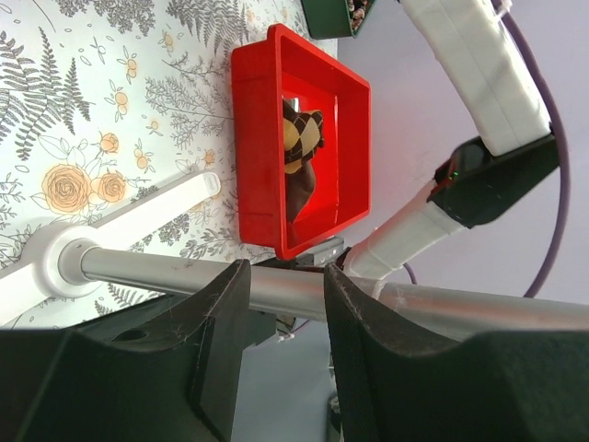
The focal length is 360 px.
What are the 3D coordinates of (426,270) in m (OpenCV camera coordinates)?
(0.315, 0.104, 0.814)

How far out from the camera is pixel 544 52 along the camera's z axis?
67.0 centimetres

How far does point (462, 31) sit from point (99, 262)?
348 mm

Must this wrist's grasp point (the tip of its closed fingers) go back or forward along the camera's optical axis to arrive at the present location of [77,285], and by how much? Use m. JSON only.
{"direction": "forward", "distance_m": 0.121}

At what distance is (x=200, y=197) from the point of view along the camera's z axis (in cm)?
40.0

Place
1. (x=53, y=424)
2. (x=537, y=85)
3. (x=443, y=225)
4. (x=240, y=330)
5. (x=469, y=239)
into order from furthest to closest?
(x=469, y=239)
(x=443, y=225)
(x=537, y=85)
(x=240, y=330)
(x=53, y=424)

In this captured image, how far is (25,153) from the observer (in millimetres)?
261

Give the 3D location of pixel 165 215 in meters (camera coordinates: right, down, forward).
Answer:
(-0.121, -0.008, 0.357)

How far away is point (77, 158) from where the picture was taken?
0.296 m

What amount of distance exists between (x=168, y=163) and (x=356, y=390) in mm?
355

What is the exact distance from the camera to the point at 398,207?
82.6 cm

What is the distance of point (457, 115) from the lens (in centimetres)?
74.8

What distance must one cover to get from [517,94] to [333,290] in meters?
0.311

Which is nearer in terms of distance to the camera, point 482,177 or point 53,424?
point 53,424

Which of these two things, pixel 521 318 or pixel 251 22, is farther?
pixel 251 22

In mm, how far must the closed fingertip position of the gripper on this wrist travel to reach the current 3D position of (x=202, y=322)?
68

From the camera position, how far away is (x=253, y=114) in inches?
18.08

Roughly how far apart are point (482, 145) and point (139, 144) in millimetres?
366

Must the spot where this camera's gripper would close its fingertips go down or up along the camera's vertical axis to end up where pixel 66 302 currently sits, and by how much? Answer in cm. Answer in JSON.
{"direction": "down", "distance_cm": 4.6}

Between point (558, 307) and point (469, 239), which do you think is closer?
point (558, 307)

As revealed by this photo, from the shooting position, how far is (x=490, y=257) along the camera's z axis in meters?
0.749

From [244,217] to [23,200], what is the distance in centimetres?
27.3

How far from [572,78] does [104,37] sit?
0.770 metres

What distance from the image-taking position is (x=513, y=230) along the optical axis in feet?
2.375

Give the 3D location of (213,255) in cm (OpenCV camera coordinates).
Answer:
(-9.4, 4.0, 46.0)

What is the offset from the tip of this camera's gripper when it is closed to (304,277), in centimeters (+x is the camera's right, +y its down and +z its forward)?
(1.0, 0.9, 3.3)

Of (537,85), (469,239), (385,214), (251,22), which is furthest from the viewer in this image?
(385,214)
